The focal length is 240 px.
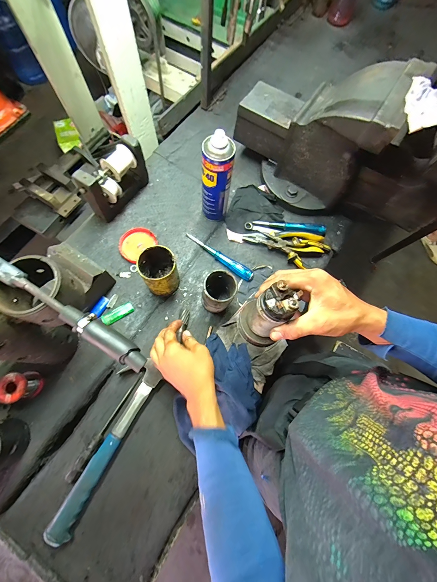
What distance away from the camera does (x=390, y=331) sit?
308 mm

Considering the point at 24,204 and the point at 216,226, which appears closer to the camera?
the point at 216,226

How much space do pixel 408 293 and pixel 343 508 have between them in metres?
1.858

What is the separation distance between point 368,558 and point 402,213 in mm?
637

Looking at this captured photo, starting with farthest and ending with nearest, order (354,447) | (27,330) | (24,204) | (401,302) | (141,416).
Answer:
(401,302) → (24,204) → (141,416) → (27,330) → (354,447)

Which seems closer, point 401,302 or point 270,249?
point 270,249

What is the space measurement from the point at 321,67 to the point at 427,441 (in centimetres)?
119.3

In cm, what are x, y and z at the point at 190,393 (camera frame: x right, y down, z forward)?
(-4.5, 16.6, 39.5)

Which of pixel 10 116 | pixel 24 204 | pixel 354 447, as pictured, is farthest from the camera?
pixel 24 204

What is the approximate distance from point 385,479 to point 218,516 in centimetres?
21.5

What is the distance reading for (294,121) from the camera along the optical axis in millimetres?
525

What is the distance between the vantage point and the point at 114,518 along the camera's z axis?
1.502 ft

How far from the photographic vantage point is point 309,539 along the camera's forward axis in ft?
0.756

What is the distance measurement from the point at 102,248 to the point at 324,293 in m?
0.529

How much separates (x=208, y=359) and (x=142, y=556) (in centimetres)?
38.2

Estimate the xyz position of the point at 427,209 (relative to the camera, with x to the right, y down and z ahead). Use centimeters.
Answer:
(45.2, -17.8, 52.8)

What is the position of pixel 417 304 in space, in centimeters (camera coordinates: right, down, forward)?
(134.1, 9.1, 164.5)

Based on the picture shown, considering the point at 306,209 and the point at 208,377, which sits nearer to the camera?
the point at 208,377

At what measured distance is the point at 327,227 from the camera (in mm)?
667

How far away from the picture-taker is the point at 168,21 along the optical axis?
1.063 metres

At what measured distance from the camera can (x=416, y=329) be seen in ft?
1.024

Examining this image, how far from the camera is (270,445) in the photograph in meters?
0.407

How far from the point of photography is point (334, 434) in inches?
11.67
